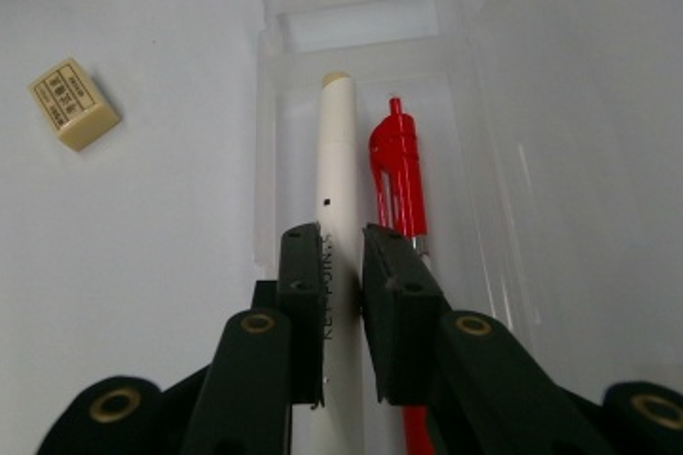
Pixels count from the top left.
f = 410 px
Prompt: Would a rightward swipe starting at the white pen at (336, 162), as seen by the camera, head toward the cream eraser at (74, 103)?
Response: No

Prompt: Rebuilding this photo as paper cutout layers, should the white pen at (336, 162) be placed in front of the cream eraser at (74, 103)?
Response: Yes

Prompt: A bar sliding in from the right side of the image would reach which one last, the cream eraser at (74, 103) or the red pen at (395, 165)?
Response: The cream eraser

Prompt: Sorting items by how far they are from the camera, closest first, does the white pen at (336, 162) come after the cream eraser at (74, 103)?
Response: No

